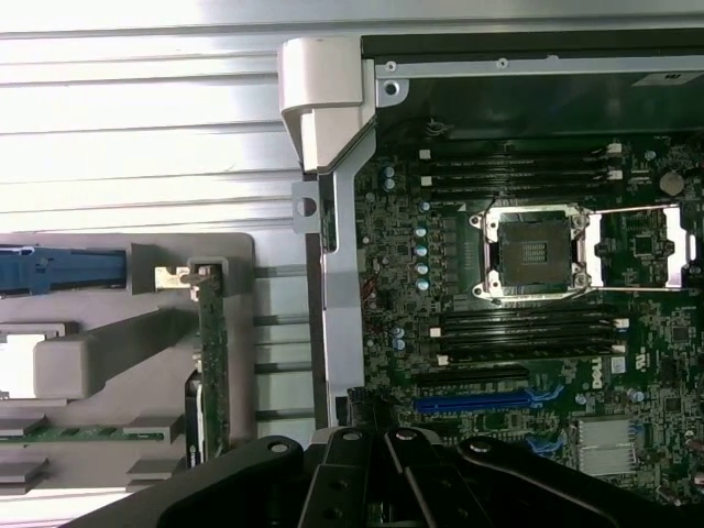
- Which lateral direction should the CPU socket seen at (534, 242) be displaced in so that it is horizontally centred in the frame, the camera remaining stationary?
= left
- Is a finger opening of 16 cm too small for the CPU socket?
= No
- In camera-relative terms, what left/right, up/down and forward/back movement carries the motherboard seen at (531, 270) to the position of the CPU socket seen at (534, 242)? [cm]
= right by 0.2; up by 2.2; back by 0.0
